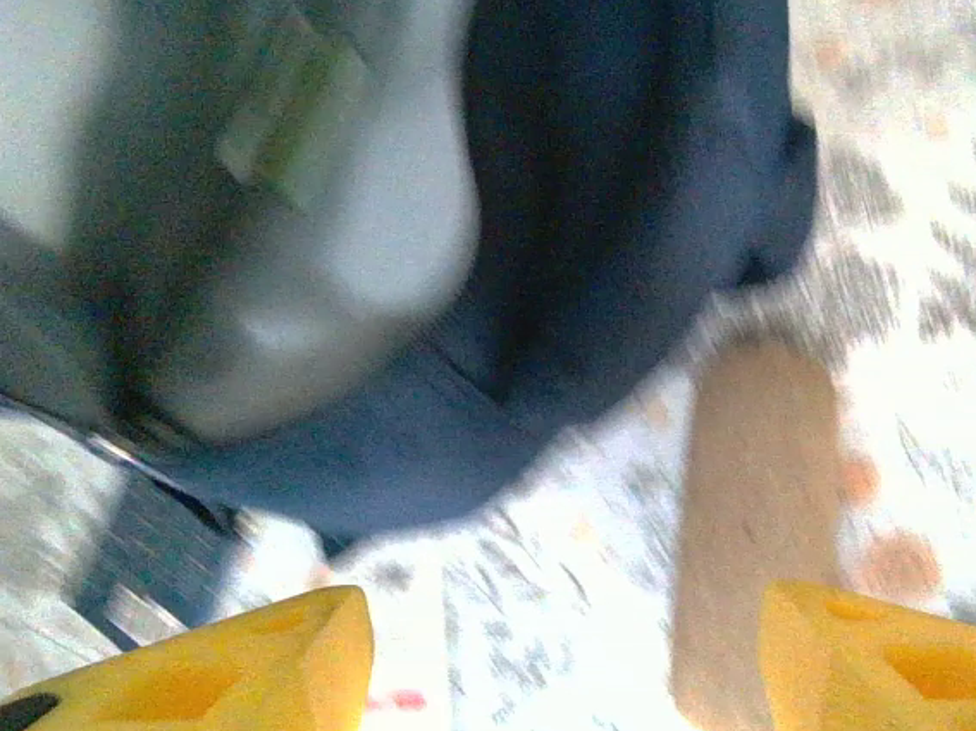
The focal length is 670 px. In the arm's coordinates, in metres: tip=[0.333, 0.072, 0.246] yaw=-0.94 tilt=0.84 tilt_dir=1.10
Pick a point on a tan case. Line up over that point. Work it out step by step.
Tan case: pixel (756, 528)
Spot straight below the gripper: (801, 571)
Offset right in the image: about -0.012 m
Offset up in the image: about 0.017 m
Image right, in the arm's axes = (cos(yaw), sin(yaw)) = (cos(-0.94), sin(-0.94)) = (0.590, -0.808)
Image up, in the arm's axes = (-sin(yaw), cos(yaw)) = (0.808, 0.590)
Move = offset right * image right + offset up * image up = -0.012 * (0.590, -0.808) + 0.017 * (0.808, 0.590) = (0.007, 0.020) m
Target = tip + move = (0.333, 0.072) + (0.007, 0.020) = (0.340, 0.092) m
Distance to move = sqrt(0.007^2 + 0.020^2) = 0.021 m
Already lined up (within 0.02 m)? 0.021 >= 0.02, so no
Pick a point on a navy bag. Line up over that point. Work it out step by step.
Navy bag: pixel (586, 203)
Spot straight below the gripper: (801, 571)
Offset right in the image: about -0.008 m
Offset up in the image: about 0.081 m
Image right, in the arm's axes = (cos(yaw), sin(yaw)) = (cos(-0.94), sin(-0.94)) = (0.590, -0.808)
Image up, in the arm's axes = (-sin(yaw), cos(yaw)) = (0.808, 0.590)
Move = offset right * image right + offset up * image up = -0.008 * (0.590, -0.808) + 0.081 * (0.808, 0.590) = (0.061, 0.054) m
Target = tip + move = (0.333, 0.072) + (0.061, 0.054) = (0.394, 0.126) m
Distance to move = sqrt(0.061^2 + 0.054^2) = 0.081 m
Already lined up (within 0.02 m)? 0.081 >= 0.02, so no
